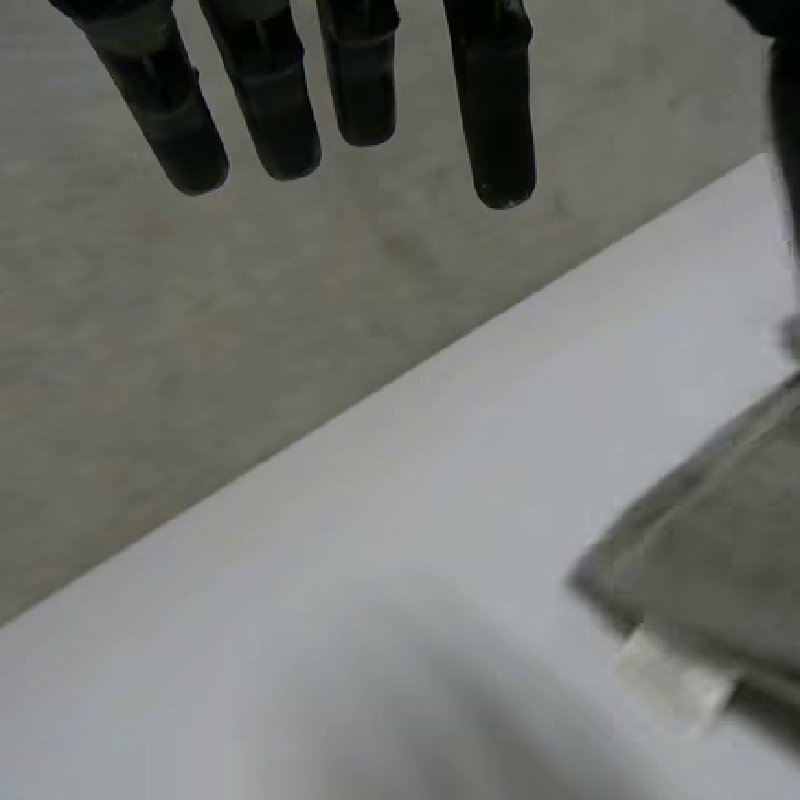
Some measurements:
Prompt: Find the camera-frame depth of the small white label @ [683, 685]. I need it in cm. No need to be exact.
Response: 24cm

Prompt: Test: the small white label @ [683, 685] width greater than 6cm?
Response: no

